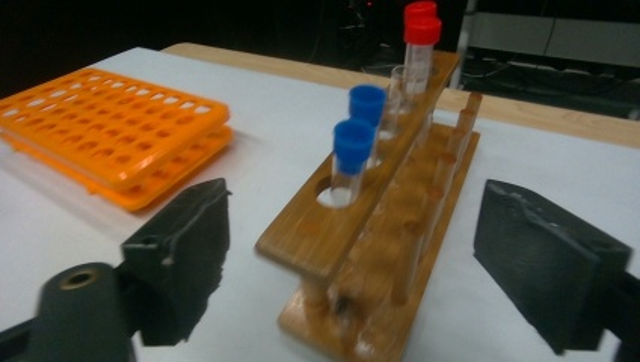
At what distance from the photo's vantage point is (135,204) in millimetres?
255

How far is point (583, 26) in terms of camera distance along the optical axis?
126.6 cm

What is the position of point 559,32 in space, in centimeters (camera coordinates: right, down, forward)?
(96.9, -60.0, 131.6)

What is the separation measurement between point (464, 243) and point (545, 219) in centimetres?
17.5

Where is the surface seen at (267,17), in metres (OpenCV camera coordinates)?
(-0.239, -0.758, 1.516)

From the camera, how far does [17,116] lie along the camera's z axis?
318mm

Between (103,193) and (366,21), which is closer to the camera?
(103,193)

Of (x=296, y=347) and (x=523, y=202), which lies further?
(x=296, y=347)

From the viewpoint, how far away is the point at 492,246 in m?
0.084

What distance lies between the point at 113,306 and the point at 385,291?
163mm

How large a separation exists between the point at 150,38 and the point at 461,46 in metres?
1.341

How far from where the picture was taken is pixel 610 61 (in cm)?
129.8

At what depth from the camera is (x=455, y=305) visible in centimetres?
19.8

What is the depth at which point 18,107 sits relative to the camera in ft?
1.095

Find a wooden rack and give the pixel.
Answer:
(370, 227)

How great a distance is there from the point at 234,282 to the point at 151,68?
0.444m

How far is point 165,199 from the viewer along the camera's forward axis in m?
0.284

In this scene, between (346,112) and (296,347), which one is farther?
(346,112)
